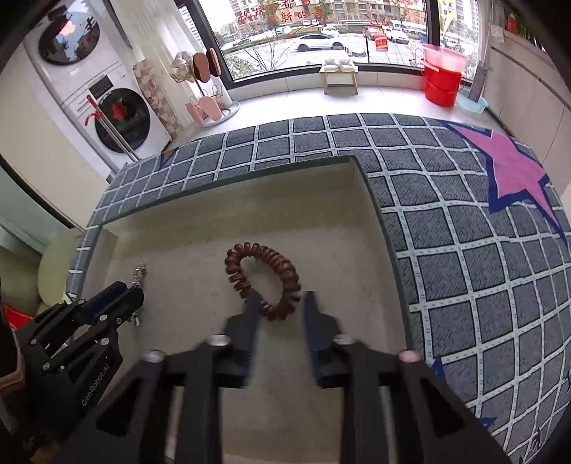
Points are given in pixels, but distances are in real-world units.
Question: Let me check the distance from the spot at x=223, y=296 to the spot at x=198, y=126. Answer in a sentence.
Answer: Measured in 3D, the distance from the spot at x=223, y=296 to the spot at x=198, y=126 is 178.7 centimetres.

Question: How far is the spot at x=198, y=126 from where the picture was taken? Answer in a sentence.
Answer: The range from the camera to the spot at x=198, y=126 is 151.0 centimetres.

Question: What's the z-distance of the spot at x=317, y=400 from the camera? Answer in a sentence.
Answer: The camera's distance to the spot at x=317, y=400 comes out to 10.5 centimetres.

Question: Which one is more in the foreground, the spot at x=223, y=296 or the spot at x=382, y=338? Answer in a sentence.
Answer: Of the spot at x=382, y=338 and the spot at x=223, y=296, the one nearer the lens is the spot at x=382, y=338.

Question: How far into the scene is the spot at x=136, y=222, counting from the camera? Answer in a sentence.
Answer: The spot at x=136, y=222 sits 19.6 centimetres from the camera.

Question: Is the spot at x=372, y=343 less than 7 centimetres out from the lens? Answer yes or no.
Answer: No.

